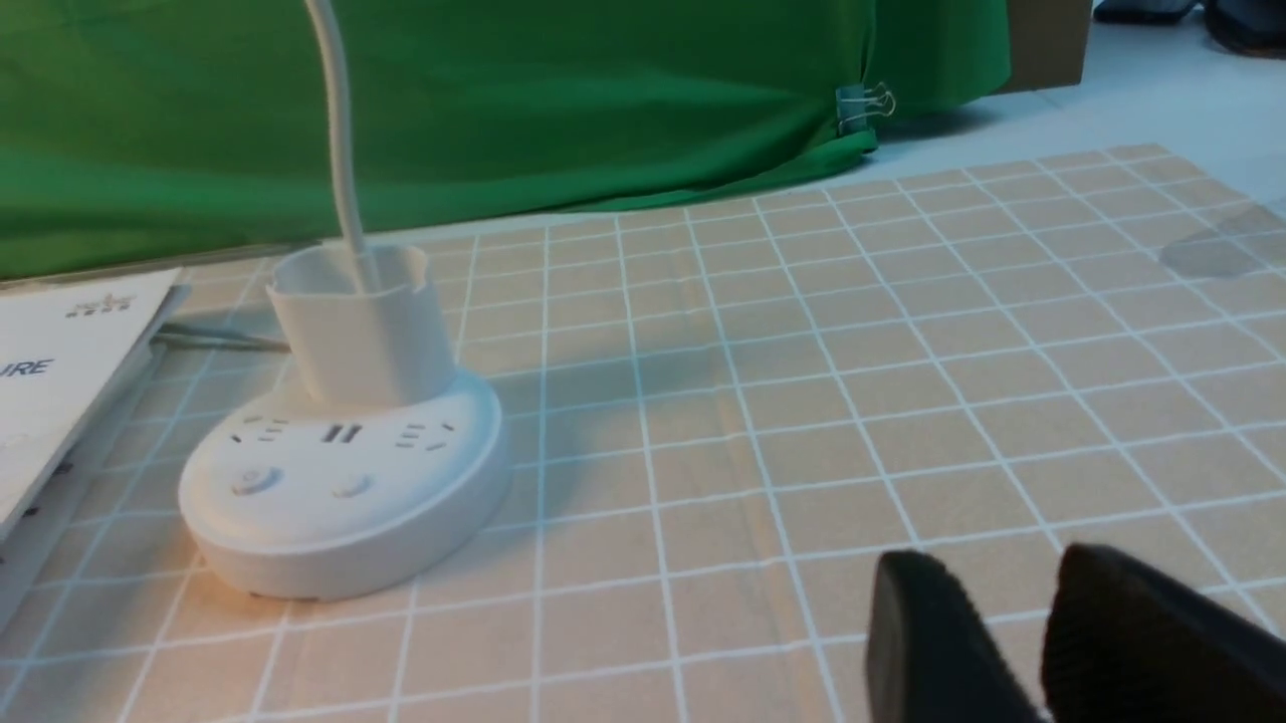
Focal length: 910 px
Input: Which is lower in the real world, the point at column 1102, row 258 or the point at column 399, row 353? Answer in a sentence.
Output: It's the point at column 1102, row 258.
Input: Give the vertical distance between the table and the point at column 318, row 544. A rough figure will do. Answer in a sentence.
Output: Its height is 3 cm.
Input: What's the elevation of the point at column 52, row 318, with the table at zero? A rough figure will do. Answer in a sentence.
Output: Its height is 4 cm.
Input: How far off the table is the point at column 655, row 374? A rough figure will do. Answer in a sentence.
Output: Its height is 0 cm.
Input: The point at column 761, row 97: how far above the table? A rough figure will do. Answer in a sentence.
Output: Its height is 6 cm.
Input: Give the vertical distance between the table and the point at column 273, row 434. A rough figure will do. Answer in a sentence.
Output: It's 3 cm up.
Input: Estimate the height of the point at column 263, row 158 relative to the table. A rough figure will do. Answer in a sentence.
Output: Its height is 6 cm.
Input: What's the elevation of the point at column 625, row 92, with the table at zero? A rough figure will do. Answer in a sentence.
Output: It's 7 cm up.
